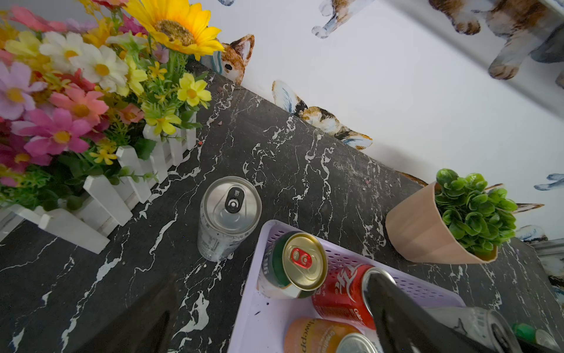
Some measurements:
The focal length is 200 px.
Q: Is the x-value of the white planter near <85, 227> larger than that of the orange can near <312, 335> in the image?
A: no
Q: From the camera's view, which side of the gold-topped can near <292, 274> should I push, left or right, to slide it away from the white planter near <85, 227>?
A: left
